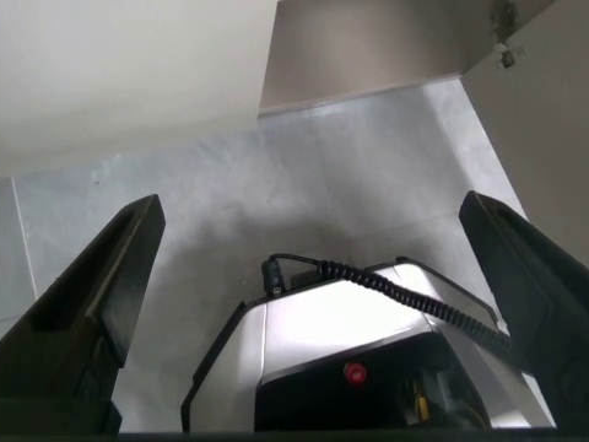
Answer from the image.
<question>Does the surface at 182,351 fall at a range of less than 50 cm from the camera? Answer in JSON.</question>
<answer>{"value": false}</answer>
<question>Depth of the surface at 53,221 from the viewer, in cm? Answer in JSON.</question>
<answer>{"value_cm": 67.0}</answer>
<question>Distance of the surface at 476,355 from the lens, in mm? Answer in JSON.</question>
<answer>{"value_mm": 516}</answer>
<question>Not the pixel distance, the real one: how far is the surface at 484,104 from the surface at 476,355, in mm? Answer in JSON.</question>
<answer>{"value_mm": 392}</answer>
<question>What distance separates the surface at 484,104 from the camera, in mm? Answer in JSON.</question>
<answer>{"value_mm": 652}</answer>
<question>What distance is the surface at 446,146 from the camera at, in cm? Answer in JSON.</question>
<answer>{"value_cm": 80.4}</answer>
